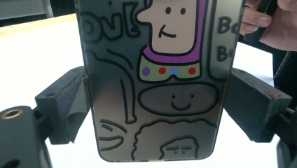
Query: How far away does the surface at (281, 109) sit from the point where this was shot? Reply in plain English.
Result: The depth of the surface at (281, 109) is 2.6 inches.
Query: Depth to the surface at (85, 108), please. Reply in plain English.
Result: The surface at (85, 108) has a depth from the camera of 3.1 inches.
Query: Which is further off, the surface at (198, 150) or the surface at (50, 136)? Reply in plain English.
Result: Checking the surface at (198, 150) against the surface at (50, 136), the farther from the camera turns out to be the surface at (198, 150).
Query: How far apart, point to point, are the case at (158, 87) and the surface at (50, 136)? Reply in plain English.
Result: The Euclidean distance from the case at (158, 87) to the surface at (50, 136) measures 2.2 inches.
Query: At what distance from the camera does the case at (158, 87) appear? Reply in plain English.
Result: The camera is separated from the case at (158, 87) by 3.0 inches.
